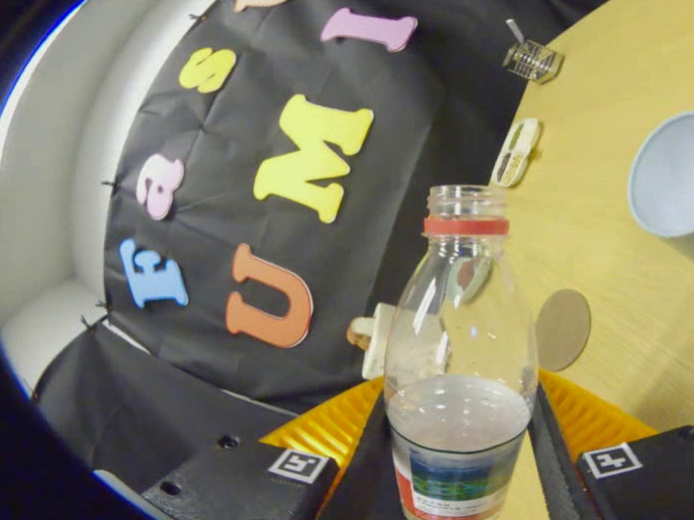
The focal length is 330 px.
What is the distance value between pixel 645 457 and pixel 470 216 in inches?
4.08

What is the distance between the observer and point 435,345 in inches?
3.98

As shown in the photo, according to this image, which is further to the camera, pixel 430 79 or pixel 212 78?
pixel 212 78

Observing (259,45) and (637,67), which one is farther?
(259,45)

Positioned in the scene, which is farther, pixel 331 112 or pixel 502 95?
pixel 331 112

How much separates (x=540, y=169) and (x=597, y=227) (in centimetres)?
26.5

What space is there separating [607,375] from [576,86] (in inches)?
22.32

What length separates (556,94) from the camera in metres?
0.493

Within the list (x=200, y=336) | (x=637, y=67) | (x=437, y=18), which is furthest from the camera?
(x=200, y=336)

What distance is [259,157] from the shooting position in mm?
916

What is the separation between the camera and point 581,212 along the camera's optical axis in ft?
1.037

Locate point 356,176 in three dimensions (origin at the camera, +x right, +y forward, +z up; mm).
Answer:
(18, 853, 254)

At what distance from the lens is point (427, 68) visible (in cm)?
73.8

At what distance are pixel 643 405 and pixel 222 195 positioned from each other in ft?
3.581

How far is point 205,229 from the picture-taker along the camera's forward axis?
1019 mm

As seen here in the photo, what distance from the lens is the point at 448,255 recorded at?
0.105m

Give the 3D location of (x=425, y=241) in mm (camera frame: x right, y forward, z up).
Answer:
(205, 840, 57)

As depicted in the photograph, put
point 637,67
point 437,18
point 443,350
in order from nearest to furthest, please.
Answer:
1. point 443,350
2. point 637,67
3. point 437,18

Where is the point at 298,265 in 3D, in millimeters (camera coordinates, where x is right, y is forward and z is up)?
(-146, 955, -20)

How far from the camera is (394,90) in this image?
2.538 ft

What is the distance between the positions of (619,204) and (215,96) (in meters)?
1.156

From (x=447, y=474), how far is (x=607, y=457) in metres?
0.063

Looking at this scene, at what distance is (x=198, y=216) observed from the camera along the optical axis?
101.7 cm
